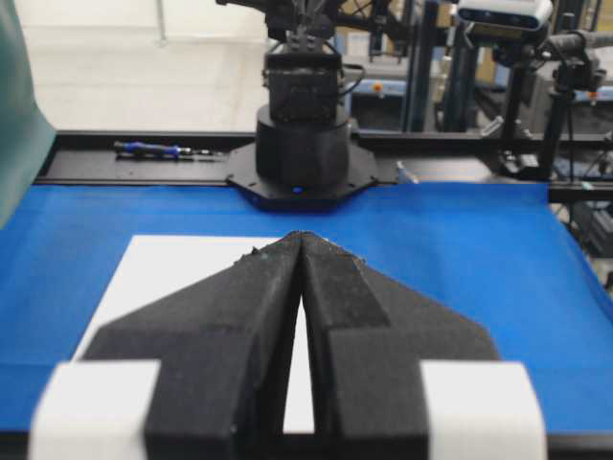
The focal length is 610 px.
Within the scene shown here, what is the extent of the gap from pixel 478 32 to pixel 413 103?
142.2 centimetres

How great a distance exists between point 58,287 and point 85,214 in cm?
67.8

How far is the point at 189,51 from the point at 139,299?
12.682 ft

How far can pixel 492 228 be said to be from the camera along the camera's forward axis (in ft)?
2.43

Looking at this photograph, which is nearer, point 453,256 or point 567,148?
point 453,256

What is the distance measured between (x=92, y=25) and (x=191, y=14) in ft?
2.17

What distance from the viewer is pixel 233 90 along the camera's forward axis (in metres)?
3.16

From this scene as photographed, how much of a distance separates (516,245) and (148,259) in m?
0.64

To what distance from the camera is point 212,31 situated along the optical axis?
12.773ft

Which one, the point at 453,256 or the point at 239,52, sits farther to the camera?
the point at 239,52

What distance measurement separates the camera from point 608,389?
3.45 inches

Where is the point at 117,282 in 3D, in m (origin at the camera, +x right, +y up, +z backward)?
(-0.036, -0.011, -0.122)

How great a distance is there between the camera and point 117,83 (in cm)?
321.9

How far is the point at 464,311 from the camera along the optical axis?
0.464 feet

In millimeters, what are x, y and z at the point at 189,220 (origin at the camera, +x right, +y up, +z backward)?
(-131, 7, -746)

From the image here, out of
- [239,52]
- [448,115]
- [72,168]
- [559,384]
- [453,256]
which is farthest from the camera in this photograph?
[239,52]

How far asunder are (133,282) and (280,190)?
657 mm

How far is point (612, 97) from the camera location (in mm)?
2900

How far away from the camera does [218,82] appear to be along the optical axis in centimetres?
326.4

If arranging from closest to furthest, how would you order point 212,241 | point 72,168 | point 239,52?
point 212,241, point 72,168, point 239,52

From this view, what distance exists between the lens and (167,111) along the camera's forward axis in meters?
2.89

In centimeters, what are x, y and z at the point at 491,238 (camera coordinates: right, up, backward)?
(23.2, -1.3, -72.2)

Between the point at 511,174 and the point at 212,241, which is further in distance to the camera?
the point at 511,174
